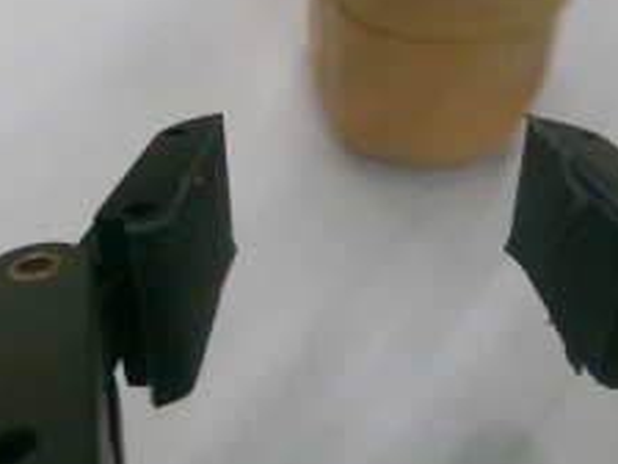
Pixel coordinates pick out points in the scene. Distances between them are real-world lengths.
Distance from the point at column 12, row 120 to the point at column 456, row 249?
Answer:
15 centimetres
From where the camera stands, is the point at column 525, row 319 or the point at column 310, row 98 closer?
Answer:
the point at column 525, row 319
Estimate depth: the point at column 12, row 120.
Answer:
20 centimetres
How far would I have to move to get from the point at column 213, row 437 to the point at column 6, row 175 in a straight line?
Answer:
11 centimetres
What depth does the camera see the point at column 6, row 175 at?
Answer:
19 centimetres
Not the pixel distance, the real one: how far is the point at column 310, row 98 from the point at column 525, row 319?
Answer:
10 centimetres
